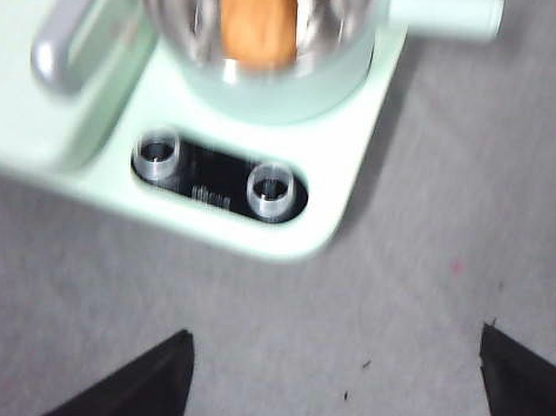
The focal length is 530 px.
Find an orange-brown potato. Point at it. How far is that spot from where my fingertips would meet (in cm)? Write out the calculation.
Where the fingertips would meet: at (339, 346), depth ≈ 12.3 cm
Orange-brown potato: at (258, 4), depth ≈ 33.6 cm
Ahead = object depth - fingertip depth = 33.6 - 12.3 = 21.3 cm
Right of the fingertips ≈ -5.0 cm
Down from the fingertips ≈ -16.6 cm
Distance = √(ahead² + right² + down²) = √(21.3² + (-5.0)² + (-16.6)²) = 27.5 cm
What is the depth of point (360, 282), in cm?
42.3
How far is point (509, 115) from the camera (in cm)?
46.5
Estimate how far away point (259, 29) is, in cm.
34.1
